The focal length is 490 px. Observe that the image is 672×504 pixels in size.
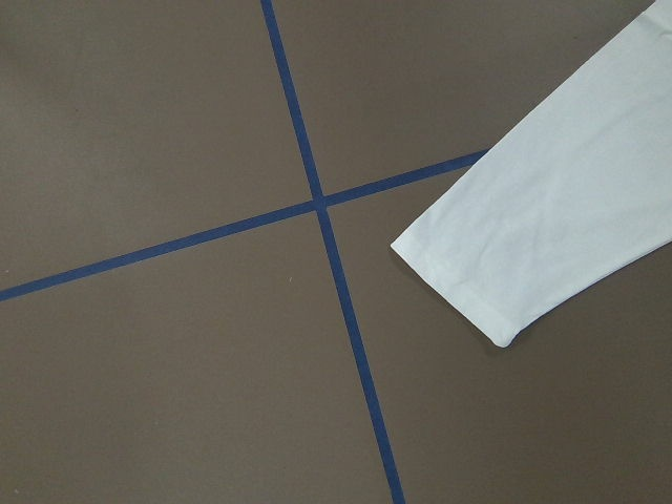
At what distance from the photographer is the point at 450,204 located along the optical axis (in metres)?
0.425

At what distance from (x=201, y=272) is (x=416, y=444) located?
0.790 feet

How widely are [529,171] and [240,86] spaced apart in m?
0.274

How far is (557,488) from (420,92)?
352 mm

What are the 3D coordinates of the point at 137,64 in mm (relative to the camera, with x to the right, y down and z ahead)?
(-195, -186, 477)

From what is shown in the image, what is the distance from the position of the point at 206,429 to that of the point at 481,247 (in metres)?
0.288

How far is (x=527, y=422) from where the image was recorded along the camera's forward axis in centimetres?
39.9

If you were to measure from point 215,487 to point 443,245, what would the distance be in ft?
0.946

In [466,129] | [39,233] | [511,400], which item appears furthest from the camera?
[39,233]

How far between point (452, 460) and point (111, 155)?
414 millimetres

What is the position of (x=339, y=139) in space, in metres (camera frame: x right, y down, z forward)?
(0.003, -0.105, 0.445)

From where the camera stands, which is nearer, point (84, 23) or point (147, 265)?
point (147, 265)

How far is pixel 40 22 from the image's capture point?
0.496 metres

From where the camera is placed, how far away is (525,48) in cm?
43.3

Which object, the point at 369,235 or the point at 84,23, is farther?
the point at 84,23

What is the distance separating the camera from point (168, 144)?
46.4 cm

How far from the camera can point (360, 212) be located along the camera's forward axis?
43.5cm

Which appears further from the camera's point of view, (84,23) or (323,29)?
(84,23)

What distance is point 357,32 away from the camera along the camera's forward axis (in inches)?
17.87

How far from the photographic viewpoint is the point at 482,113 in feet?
1.415

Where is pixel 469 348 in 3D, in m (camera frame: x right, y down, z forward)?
(0.112, 0.078, 0.411)

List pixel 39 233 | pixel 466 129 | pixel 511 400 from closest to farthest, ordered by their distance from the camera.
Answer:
1. pixel 511 400
2. pixel 466 129
3. pixel 39 233

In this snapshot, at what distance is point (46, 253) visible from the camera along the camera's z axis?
1.530 feet
